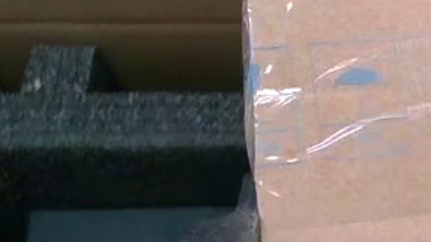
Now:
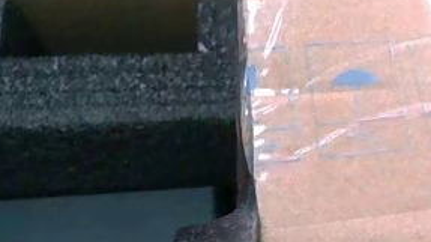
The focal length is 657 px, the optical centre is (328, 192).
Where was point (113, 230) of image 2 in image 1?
[168, 239]
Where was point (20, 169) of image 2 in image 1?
[97, 183]
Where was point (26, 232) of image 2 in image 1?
[98, 237]
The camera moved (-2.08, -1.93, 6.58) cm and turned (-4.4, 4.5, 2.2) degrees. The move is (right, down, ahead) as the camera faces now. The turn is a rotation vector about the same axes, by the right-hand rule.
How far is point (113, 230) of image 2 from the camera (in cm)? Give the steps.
In image 1: (168, 239)
Lens distortion: small
With the camera's turn undone = (168, 239) rotated by (4.4, -4.5, -2.2) degrees = (114, 196)
Disparity in y = 196 − 230 = -34 px
Pixels from centre = 196 − 192 = 4 px
Depth = (focal length × move down − pixels from centre × move ahead) ÷ disparity = (657 × (-1.93) − 4 × 6.58) ÷ (-34) = (-1268.01 − 26.32) ÷ (-34) = -1294.33 ÷ (-34) = 38.1 cm
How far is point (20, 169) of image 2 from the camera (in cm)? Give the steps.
In image 1: (97, 183)
Lens distortion: small
With the camera's turn undone = (97, 183) rotated by (4.4, -4.5, -2.2) degrees = (35, 142)
Disparity in y = 142 − 169 = -27 px
Pixels from centre = 142 − 192 = -50 px
Depth = (focal length × move down − pixels from centre × move ahead) ÷ disparity = (657 × (-1.93) − (-50) × 6.58) ÷ (-27) = (-1268.01 − (-329)) ÷ (-27) = -939.01 ÷ (-27) = 34.8 cm
